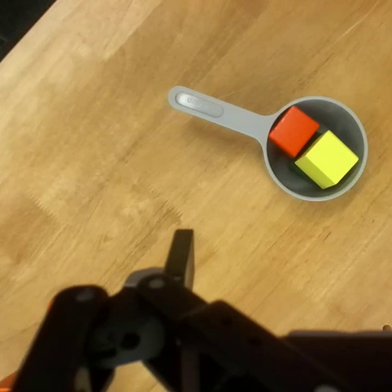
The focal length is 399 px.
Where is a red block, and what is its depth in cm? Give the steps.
Position in the image: (294, 131)
Edge pixels: (279, 149), (306, 114)
Apparent size = sqrt((306 - 279)**2 + (149 - 114)**2) = 44 px
True size ~ 3.5 cm
Distance from the camera = focal length * true size / apparent size = 399 * 3.5 / 44 = 31.7 cm
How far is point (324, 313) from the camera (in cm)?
39.3
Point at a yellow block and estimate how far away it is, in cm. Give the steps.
Position in the image: (326, 159)
Edge pixels: (310, 178), (344, 143)
Apparent size = sqrt((344 - 310)**2 + (178 - 143)**2) = 49 px
True size ~ 4.1 cm
Distance from the camera = focal length * true size / apparent size = 399 * 4.1 / 49 = 33.4 cm
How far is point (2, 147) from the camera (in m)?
0.37
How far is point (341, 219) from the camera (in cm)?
39.0
